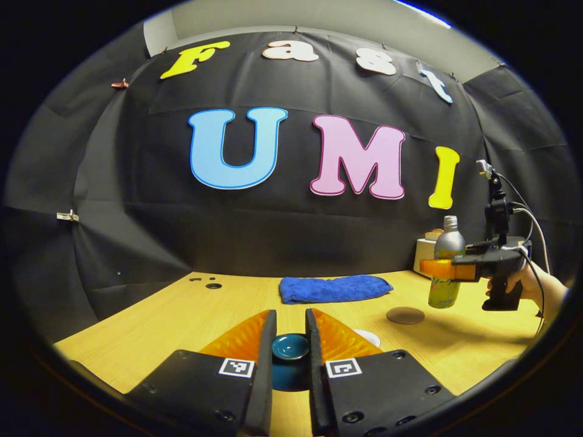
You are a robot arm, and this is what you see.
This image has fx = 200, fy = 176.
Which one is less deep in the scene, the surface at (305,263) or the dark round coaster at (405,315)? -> the dark round coaster at (405,315)
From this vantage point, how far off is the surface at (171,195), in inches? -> 22.8 in
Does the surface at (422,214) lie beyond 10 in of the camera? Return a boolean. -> true
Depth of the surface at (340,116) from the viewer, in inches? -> 24.1 in
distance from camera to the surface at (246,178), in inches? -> 23.8 in
